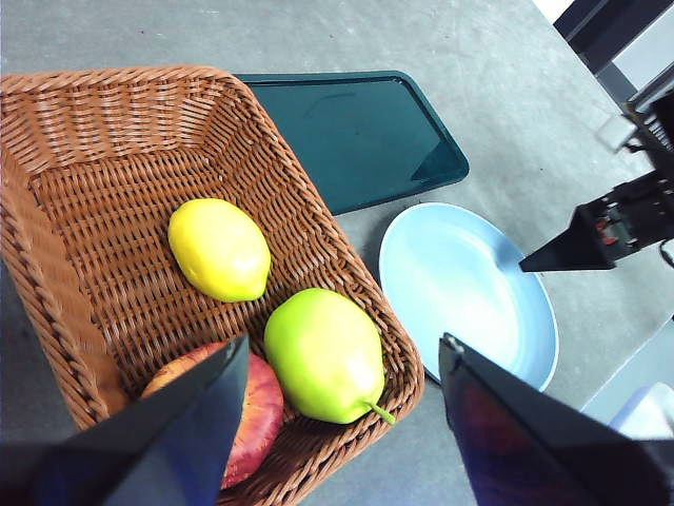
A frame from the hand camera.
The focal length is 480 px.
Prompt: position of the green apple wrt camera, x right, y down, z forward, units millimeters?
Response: (-11, 58, 273)

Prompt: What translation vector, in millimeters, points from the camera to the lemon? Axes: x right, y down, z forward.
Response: (-77, -2, 294)

